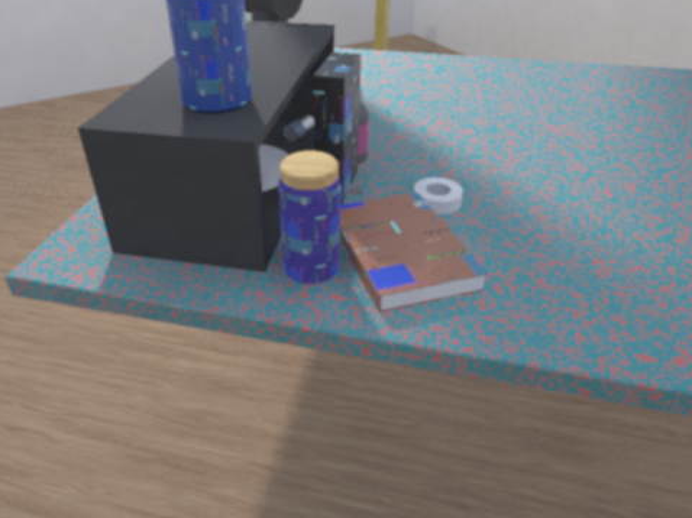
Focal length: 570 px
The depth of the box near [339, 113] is 67 centimeters.
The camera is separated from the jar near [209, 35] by 53 centimeters.
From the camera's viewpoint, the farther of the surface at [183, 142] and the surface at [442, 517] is the surface at [442, 517].
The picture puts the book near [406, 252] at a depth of 62 centimeters.
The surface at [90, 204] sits 73 centimeters from the camera.
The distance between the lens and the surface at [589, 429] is 145 centimeters.
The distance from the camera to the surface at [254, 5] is 108 centimeters.
